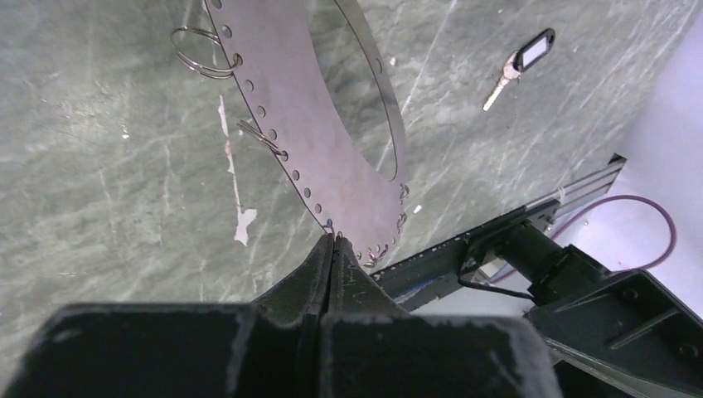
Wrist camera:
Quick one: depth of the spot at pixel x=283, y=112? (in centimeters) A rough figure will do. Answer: I'd say 15 cm.
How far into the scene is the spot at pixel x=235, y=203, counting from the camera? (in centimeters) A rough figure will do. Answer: 24 cm from the camera.
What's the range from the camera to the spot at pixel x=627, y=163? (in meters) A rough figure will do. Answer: I'd estimate 0.62 m.
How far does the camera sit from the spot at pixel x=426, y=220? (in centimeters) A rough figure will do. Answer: I'd say 38 cm.
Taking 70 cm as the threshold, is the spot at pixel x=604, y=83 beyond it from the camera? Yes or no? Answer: No.
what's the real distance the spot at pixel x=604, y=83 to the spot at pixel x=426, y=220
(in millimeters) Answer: Looks like 276 mm.
